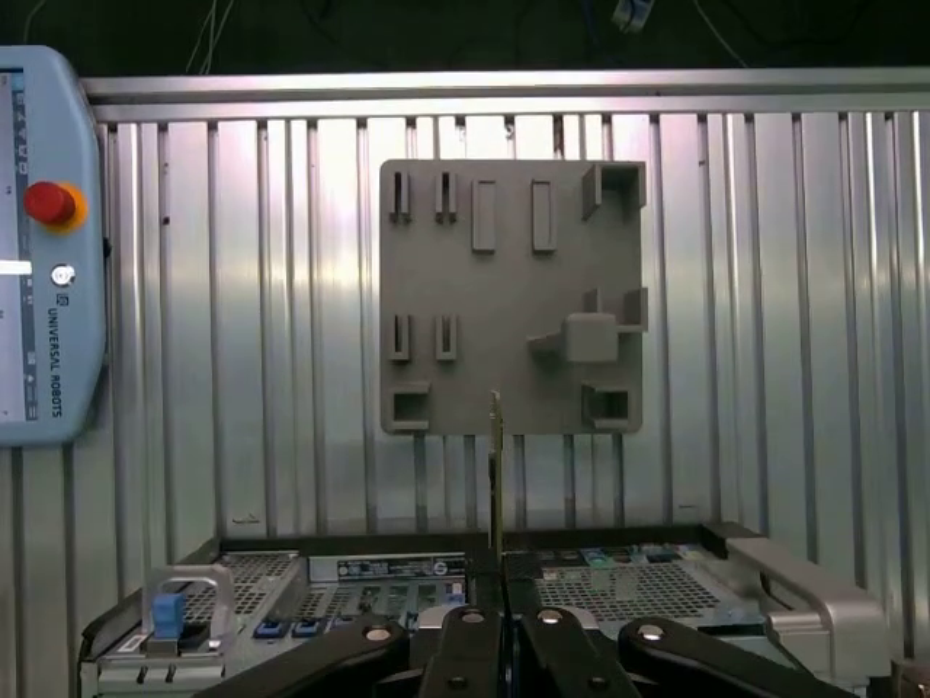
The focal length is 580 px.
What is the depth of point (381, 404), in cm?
45.2
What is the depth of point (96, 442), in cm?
45.2
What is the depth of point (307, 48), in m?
1.28
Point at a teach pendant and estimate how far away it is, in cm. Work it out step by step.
Position in the image: (42, 246)
Edges: (53, 50), (53, 444)
Size in pixels = 444 - 50 = 394 px
Real size ~ 29.3 cm
Distance from the camera = focal length * real size / size in pixels = 580 * 29.3 / 394 = 43.1 cm
